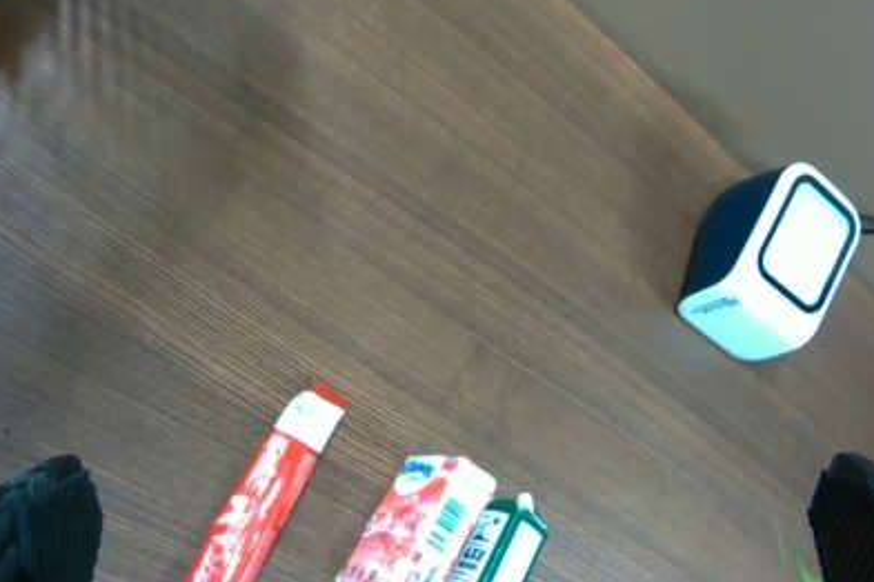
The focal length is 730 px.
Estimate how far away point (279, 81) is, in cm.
40.4
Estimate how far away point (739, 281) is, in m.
0.482
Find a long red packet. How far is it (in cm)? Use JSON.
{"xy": [259, 507], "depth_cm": 33.2}
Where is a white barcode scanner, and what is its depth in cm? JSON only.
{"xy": [777, 238], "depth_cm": 49.2}
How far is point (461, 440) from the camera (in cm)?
40.6
